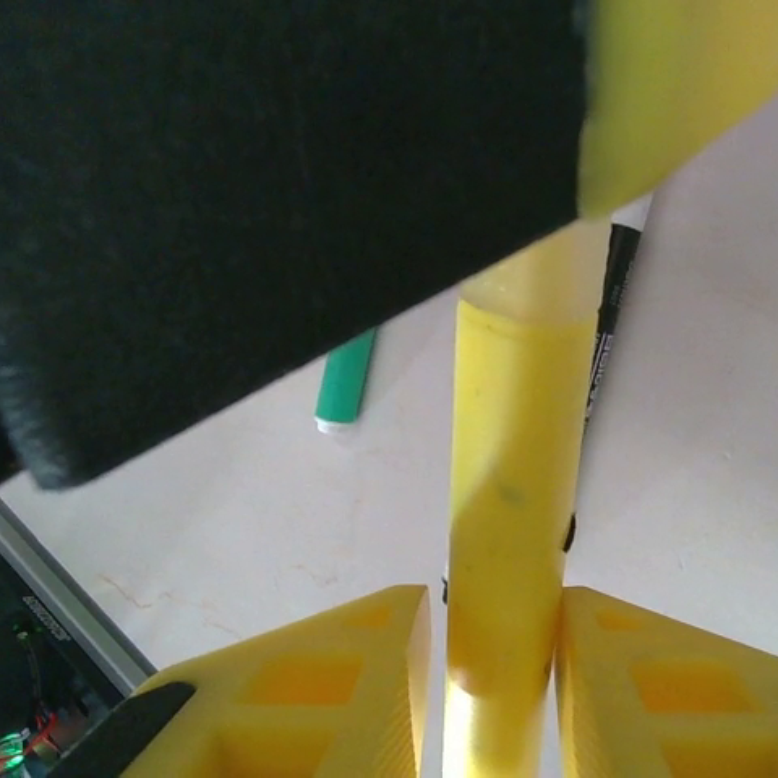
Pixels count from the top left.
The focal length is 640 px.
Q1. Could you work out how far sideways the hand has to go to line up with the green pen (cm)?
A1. 5.7 centimeters left.

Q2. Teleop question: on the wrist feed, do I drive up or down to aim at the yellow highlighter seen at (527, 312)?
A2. Up.

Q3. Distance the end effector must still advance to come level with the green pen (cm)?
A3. 14.5 centimeters.

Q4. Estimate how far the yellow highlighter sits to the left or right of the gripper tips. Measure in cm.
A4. 0.3 centimeters right.

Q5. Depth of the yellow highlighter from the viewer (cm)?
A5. 6.4 centimeters.

